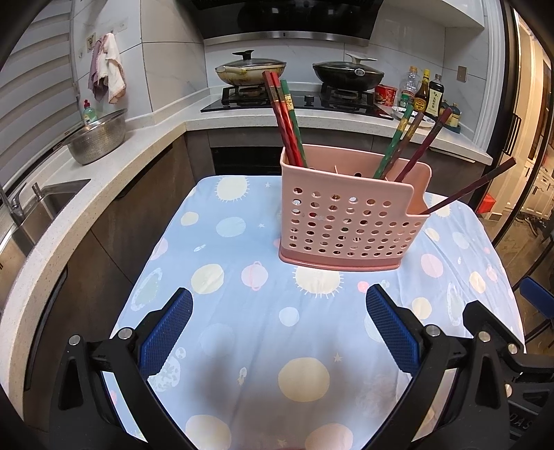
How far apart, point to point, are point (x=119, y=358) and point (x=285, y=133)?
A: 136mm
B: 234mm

B: 234mm

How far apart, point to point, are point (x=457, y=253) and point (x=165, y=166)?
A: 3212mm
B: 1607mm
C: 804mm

C: 804mm

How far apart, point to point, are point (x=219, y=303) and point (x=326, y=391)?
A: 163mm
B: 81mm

A: 163mm

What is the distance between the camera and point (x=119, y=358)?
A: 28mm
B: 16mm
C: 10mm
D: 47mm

D: 47mm

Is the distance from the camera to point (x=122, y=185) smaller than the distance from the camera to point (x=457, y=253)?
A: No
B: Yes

A: No

